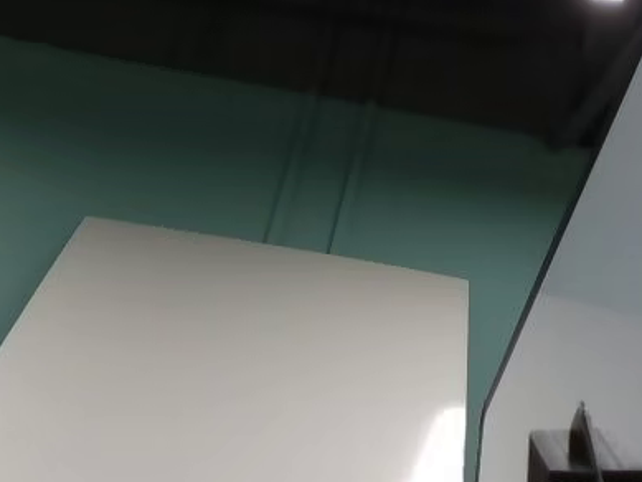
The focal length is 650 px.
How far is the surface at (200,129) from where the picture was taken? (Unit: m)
about 1.68 metres
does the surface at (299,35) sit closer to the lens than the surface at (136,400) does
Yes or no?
no
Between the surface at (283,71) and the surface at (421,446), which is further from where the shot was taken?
the surface at (283,71)
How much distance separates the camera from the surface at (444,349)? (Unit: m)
about 1.25 metres
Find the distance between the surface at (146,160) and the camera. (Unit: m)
about 1.59 metres
